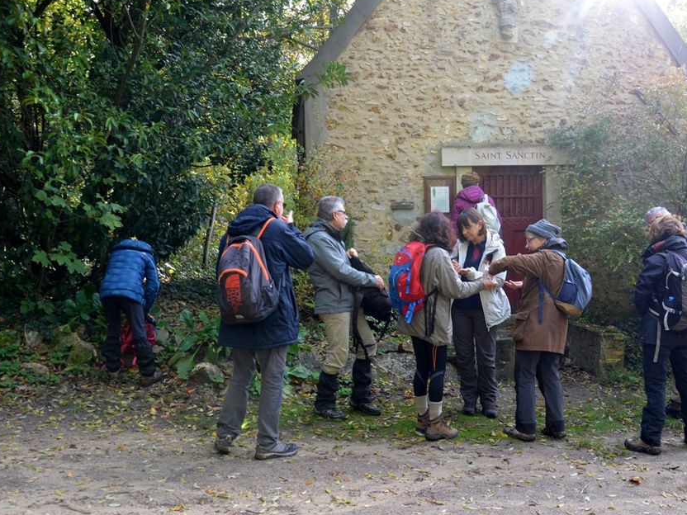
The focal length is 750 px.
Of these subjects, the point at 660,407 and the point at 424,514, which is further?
the point at 660,407

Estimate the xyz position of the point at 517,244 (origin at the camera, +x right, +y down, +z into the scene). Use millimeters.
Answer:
(2376, -174, 10365)

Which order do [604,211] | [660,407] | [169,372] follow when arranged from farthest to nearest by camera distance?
[604,211] > [169,372] > [660,407]

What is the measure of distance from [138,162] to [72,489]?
11.1 ft

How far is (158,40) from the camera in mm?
7795

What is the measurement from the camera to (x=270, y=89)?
898 cm

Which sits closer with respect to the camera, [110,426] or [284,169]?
[110,426]

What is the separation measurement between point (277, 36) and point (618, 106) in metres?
4.76

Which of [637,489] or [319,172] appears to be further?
[319,172]

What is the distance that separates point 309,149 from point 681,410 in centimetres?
560

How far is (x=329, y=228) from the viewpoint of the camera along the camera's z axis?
6176mm

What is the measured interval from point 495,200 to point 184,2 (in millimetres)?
4790

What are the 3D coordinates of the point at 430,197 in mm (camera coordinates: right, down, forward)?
(1157, -795, 10059)

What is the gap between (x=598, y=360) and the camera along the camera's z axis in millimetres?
8646

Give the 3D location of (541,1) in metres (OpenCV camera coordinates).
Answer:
(2.68, -3.48, 10.32)

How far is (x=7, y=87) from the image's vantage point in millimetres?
7365

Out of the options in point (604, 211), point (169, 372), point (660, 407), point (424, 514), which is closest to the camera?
point (424, 514)

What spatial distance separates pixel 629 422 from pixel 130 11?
251 inches

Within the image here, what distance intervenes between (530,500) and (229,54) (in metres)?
6.02

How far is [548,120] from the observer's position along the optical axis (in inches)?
404

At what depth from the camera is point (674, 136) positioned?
8.94 metres

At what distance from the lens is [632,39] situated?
10.4m

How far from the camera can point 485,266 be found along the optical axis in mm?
6589
